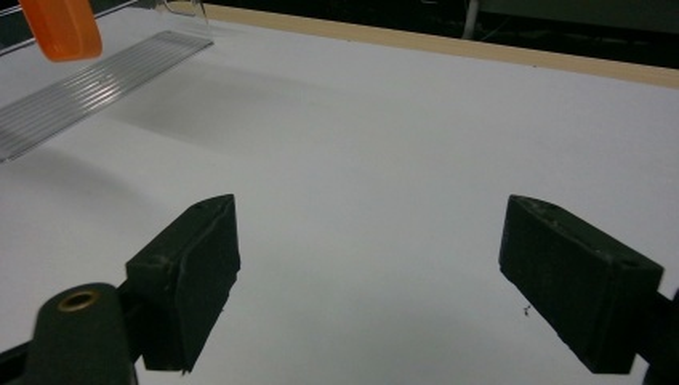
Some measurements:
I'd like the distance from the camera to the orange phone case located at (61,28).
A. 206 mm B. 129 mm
A.
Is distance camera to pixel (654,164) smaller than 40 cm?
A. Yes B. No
A.
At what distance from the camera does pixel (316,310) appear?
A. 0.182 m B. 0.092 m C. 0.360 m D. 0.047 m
A.
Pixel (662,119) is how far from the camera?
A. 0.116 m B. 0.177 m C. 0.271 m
C.
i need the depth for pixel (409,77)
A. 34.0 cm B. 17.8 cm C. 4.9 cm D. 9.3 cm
A.
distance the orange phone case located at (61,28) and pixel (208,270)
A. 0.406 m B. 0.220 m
B.
